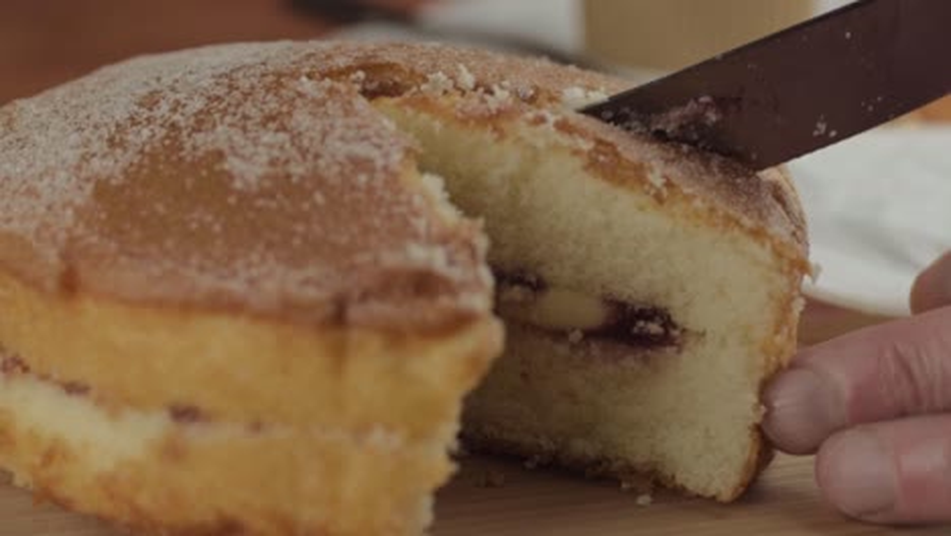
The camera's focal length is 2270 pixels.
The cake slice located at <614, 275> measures 6.4 cm across.
